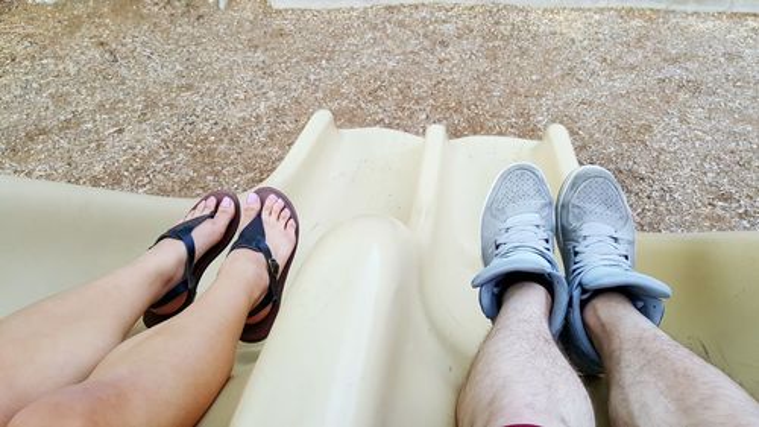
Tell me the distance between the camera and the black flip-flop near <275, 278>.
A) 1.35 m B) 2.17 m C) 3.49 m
A

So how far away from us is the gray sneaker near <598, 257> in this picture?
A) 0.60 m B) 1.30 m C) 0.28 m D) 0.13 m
B

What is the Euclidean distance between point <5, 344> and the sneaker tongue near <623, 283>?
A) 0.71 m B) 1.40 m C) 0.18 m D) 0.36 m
A

